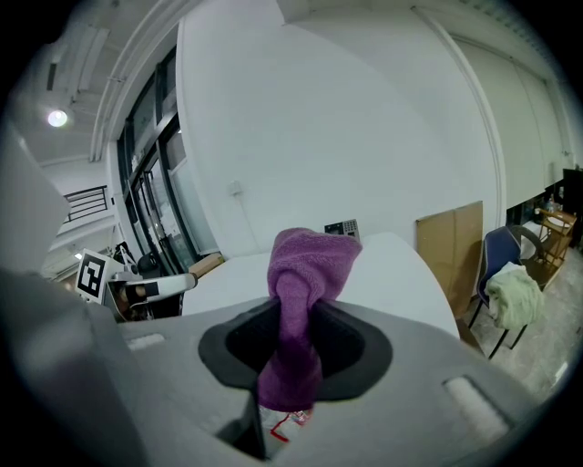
Prompt: Does the spot at pixel column 265, row 119 lie beyond 1100 mm of the camera? Write 1 for yes and 0 for no.
Response: 0

Prompt: Compute the depth of the spot at pixel column 209, row 159 in camera coordinates.
Response: 901 mm.

Prompt: How far is the spot at pixel column 291, row 278 from me, looking through this camera?
Response: 101 mm.

Prompt: Could you work out the distance between the spot at pixel column 265, row 119 and the spot at pixel column 219, row 220?
Response: 814 mm.

Prompt: i need the depth for the spot at pixel column 353, row 130
Response: 633 mm.

